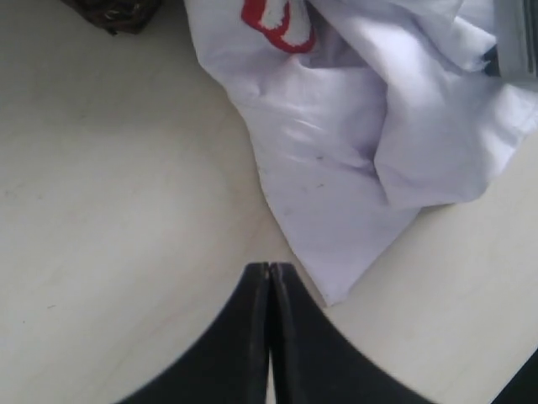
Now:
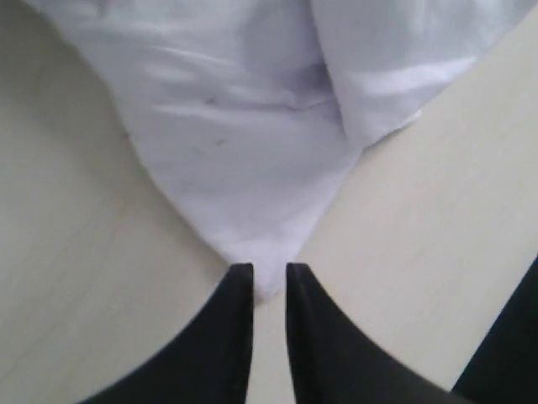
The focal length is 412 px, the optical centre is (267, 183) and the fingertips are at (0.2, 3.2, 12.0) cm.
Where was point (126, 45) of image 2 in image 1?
[275, 115]
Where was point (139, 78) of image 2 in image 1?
[278, 135]
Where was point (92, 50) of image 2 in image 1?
[249, 113]
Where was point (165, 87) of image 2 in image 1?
[294, 144]
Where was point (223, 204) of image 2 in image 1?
[311, 230]
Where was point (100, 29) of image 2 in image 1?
[259, 102]
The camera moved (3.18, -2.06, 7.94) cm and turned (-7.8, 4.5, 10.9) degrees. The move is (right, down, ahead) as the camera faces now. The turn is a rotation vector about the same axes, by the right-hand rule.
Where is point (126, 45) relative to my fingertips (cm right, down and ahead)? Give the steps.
Same point in image 1: (275, 115)
Lens distortion: small
Corrected for the turn = (275, 115) rotated by (7.8, -4.5, -10.9) degrees = (224, 59)
Disparity in x = 224 - 126 = 98 px
Pixels from centre = 224 - 267 = -43 px
Depth = (focal length × move right - pixels from centre × move ahead) / disparity = (412 × 3.18 - (-43) × 7.94) / 98 = (1310.16 - (-341.42)) / 98 = 1651.58 / 98 = 16.9 cm
Right of the camera = (x - centre x) × depth / focal length = (126 - 267) × 16.9 / 412 = -5.8 cm
Down from the camera = (y - centre y) × depth / focal length = (45 - 183) × 16.9 / 412 = -5.7 cm
From the fingertips = (right, down, depth) - fingertips = (-5.8, -5.7, 16.9) - (0.2, 3.2, 12.0) = (-6.0, -8.9, 4.9) cm
Is that point where the fingertips would close? no
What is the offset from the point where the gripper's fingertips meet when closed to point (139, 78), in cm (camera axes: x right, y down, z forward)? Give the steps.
Same point in image 1: (278, 135)
Lens distortion: small
Corrected for the turn = (278, 135) rotated by (7.8, -4.5, -10.9) degrees = (231, 79)
Disparity in x = 231 - 139 = 92 px
Pixels from centre = 231 - 267 = -36 px
Depth = (focal length × move right - pixels from centre × move ahead) / disparity = (412 × 3.18 - (-36) × 7.94) / 92 = (1310.16 - (-285.84)) / 92 = 1596 / 92 = 17.3 cm
Right of the camera = (x - centre x) × depth / focal length = (139 - 267) × 17.3 / 412 = -5.4 cm
Down from the camera = (y - centre y) × depth / focal length = (78 - 183) × 17.3 / 412 = -4.4 cm
From the fingertips = (right, down, depth) - fingertips = (-5.4, -4.4, 17.3) - (0.2, 3.2, 12.0) = (-5.6, -7.6, 5.3) cm
Is that point where the fingertips would close? no
